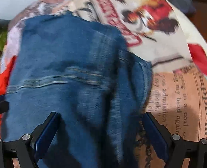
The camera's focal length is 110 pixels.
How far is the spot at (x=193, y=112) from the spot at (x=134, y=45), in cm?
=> 14.9 cm.
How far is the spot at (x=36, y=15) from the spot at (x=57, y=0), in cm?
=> 12.4 cm.
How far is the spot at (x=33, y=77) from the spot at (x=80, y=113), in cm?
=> 9.2 cm.
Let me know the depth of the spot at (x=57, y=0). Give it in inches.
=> 15.7 in.
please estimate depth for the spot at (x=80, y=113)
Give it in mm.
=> 109 mm.
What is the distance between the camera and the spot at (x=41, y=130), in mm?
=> 74 mm.
